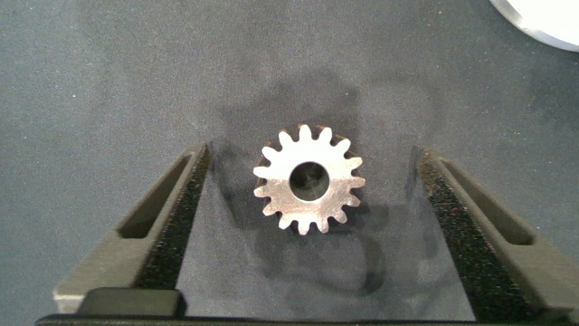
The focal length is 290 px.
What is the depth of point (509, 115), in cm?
13.6
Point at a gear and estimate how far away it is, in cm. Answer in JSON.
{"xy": [310, 181], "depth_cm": 13.1}
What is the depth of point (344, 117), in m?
0.133
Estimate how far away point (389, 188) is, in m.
0.140
